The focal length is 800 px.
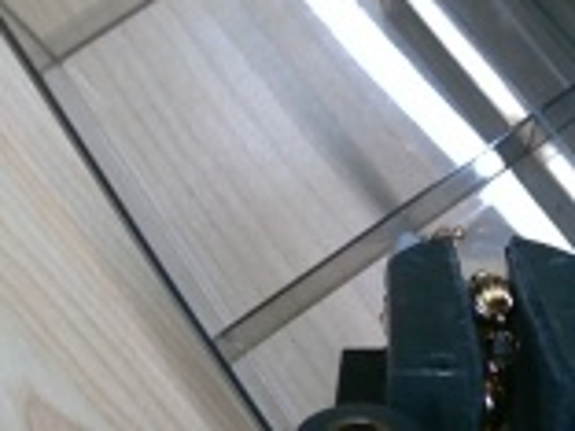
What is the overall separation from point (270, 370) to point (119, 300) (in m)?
0.045

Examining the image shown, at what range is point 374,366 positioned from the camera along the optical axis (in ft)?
0.301

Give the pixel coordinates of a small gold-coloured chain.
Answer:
[492,307]

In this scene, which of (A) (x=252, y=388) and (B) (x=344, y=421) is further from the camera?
(A) (x=252, y=388)

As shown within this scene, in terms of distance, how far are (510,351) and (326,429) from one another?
31mm

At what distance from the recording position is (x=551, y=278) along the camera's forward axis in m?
0.093

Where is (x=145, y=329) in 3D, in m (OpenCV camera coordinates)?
(-0.036, 0.030, 0.217)

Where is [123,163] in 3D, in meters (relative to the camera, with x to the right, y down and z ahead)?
(-0.045, -0.014, 0.234)

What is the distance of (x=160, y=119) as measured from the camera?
0.238m

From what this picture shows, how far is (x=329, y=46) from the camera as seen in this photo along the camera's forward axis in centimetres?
23.9

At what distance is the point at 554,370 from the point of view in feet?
0.248

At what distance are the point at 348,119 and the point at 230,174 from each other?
37 millimetres

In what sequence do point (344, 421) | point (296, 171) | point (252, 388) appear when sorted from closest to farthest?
1. point (344, 421)
2. point (252, 388)
3. point (296, 171)

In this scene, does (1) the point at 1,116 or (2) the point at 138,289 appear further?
(1) the point at 1,116

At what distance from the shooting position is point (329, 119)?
0.757ft

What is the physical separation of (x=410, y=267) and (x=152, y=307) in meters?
0.128

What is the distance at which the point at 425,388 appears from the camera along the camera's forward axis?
77 mm

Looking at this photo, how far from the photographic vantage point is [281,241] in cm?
22.0
